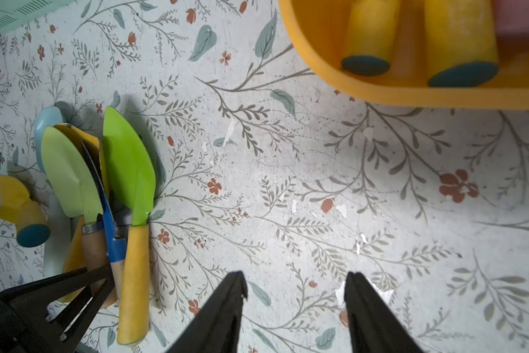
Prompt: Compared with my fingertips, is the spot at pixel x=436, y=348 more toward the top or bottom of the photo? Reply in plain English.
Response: The spot at pixel x=436, y=348 is closer to the bottom edge than the fingertips.

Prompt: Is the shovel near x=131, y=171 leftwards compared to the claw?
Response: yes

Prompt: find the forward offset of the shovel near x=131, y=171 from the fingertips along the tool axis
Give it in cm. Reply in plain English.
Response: 13.1 cm in the pointing direction.

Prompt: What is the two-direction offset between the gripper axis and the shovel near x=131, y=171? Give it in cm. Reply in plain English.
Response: Go 16.7 cm left and 2.6 cm down.

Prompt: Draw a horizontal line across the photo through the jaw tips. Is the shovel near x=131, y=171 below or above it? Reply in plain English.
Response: The shovel near x=131, y=171 appears above the jaw tips in the photo.

